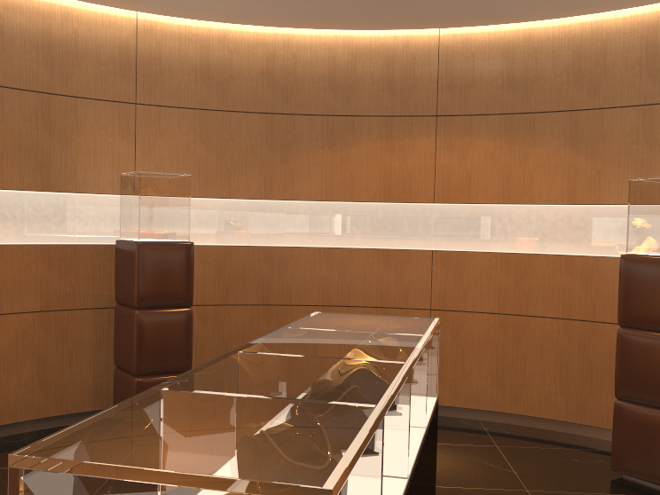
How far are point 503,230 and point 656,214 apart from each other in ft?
5.36

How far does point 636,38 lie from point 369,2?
2037mm

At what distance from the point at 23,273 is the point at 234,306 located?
180 centimetres

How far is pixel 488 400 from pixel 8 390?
152 inches

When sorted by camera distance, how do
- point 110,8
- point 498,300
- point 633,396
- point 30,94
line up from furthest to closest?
1. point 498,300
2. point 110,8
3. point 30,94
4. point 633,396

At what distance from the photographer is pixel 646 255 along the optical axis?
518 cm

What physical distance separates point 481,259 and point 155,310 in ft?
9.11

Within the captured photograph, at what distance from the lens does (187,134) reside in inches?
259

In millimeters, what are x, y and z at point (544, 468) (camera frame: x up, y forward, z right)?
(-1528, 5473, 1475)

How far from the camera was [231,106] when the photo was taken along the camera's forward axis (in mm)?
6716

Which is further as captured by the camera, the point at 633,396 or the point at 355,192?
the point at 355,192

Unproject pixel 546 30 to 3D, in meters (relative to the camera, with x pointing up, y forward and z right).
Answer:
(1.75, 6.47, 1.74)

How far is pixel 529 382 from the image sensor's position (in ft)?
21.5

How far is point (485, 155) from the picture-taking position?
6.69 metres

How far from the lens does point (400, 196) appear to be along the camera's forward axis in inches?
270

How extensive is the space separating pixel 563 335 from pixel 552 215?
98 centimetres

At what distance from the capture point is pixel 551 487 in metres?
5.08

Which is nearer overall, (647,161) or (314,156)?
(647,161)

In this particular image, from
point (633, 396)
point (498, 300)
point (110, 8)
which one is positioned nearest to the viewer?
point (633, 396)

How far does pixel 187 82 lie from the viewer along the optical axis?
657 cm

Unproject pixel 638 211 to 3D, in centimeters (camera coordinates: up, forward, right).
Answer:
(23, 526, 201)

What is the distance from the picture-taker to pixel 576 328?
20.9ft

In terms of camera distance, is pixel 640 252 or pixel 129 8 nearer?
pixel 640 252
